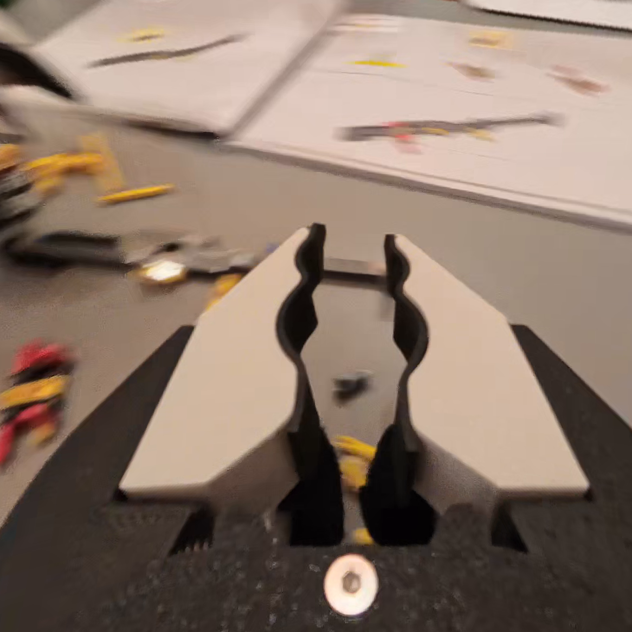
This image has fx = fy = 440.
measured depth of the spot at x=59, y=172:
303 mm
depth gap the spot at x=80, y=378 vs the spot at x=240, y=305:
113 mm
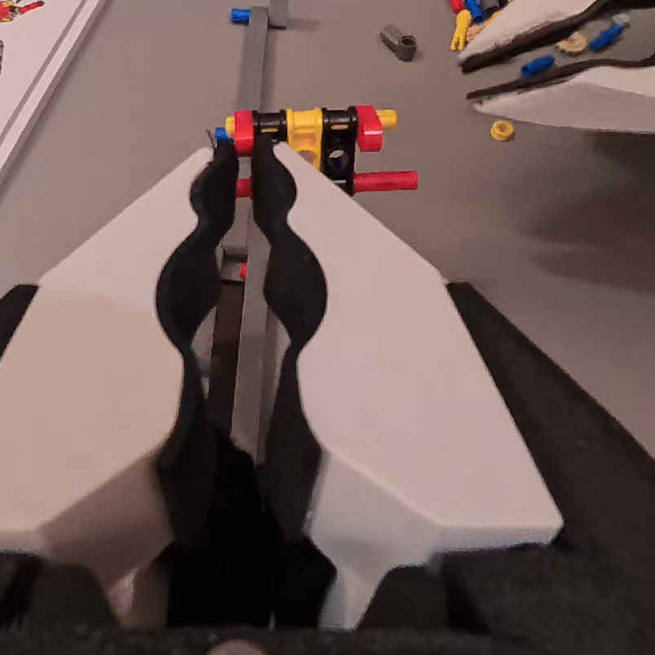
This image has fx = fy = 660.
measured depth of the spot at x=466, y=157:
248 mm
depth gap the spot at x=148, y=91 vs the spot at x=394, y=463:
165 mm
